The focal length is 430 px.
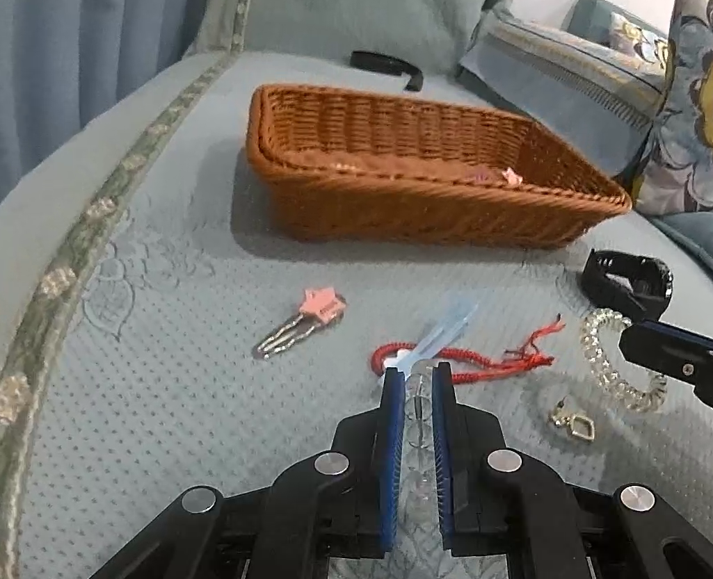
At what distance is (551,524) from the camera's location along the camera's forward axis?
5.9 cm

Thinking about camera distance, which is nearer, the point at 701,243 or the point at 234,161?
the point at 234,161

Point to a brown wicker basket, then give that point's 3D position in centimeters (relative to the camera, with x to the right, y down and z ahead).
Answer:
(420, 161), at (5.8, -12.0, 38.6)

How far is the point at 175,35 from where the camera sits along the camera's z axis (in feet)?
2.981

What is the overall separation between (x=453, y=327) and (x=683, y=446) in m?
0.154

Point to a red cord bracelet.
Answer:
(489, 367)

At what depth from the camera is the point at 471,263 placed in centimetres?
28.7

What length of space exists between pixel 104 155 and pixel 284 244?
0.244 m

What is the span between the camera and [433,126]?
38.9 centimetres

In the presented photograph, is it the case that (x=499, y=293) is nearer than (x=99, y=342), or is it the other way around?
(x=99, y=342)

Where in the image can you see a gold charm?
[572, 421]

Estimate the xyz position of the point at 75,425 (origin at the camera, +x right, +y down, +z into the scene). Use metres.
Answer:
(-0.124, 0.059, 0.150)

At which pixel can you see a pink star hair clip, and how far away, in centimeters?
(301, 321), 21.6 centimeters

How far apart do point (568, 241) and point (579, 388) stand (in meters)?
0.156

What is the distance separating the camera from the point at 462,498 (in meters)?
0.072

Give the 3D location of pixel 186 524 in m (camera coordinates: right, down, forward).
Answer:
(-0.032, 0.041, 0.064)

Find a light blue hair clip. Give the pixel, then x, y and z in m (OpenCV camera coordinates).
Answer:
(444,329), at (0.047, 0.021, 0.225)

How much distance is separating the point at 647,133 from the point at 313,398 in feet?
2.018

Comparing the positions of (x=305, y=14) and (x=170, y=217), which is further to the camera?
(x=305, y=14)

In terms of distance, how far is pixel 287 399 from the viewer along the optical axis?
18.2cm

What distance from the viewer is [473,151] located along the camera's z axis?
1.331 ft

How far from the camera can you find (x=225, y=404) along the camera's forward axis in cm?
17.5

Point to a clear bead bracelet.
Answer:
(418, 427)
